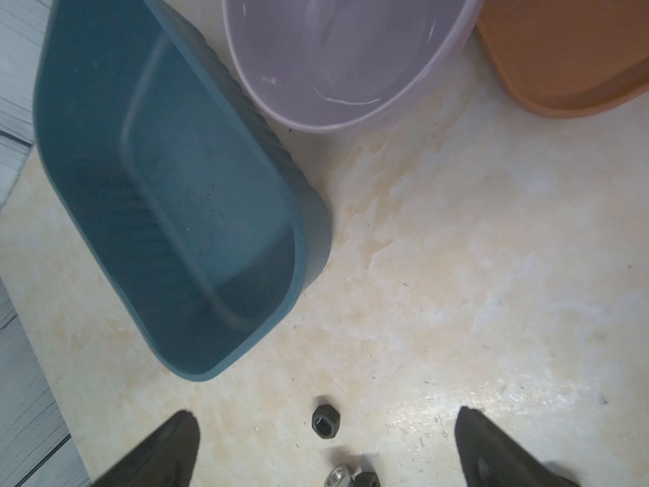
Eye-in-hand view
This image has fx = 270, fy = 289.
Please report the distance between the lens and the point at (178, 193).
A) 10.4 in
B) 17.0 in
A
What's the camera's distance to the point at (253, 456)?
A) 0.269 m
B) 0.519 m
A
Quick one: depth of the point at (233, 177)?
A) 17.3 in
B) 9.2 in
B
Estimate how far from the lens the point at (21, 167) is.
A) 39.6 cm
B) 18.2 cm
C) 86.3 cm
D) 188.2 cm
A
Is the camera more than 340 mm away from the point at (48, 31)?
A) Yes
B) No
B
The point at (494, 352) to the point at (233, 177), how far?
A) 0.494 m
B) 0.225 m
B
